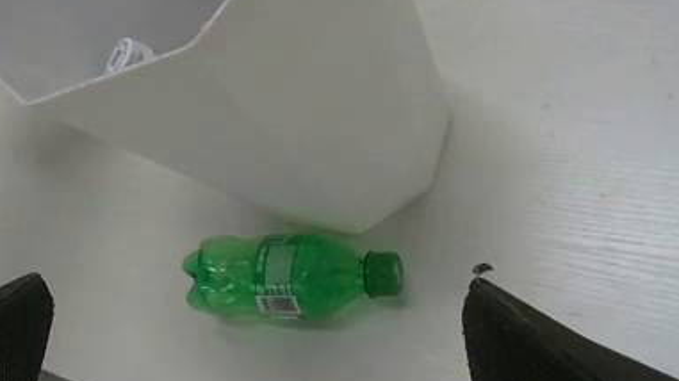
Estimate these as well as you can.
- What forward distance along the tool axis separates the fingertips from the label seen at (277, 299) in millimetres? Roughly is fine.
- 178 mm in the pointing direction.
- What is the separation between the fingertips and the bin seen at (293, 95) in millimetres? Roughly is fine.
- Something like 190 mm.
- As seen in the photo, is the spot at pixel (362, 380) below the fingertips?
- Yes.
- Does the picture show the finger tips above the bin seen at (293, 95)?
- No.
